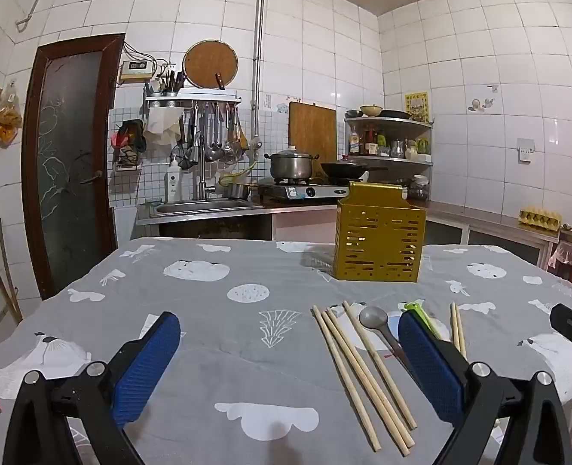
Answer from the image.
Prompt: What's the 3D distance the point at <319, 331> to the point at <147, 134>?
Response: 140.2cm.

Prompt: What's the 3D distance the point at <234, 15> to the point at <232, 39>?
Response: 23.0cm.

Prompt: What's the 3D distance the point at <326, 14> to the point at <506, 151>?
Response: 186.3cm.

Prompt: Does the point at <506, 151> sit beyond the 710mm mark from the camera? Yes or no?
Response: Yes.

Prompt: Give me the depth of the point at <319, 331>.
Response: 29.4cm.

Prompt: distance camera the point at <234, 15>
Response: 141.1cm.

